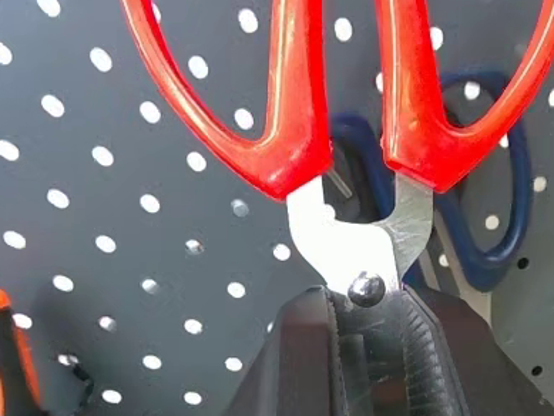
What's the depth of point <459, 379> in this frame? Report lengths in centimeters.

Approx. 6.6 centimeters

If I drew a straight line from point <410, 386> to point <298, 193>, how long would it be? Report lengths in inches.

Approx. 1.4 inches

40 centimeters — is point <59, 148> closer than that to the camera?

Yes

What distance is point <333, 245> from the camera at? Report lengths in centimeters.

Approx. 9.5 centimeters

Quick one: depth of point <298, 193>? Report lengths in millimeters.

Approx. 93 millimeters

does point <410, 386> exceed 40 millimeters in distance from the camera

Yes

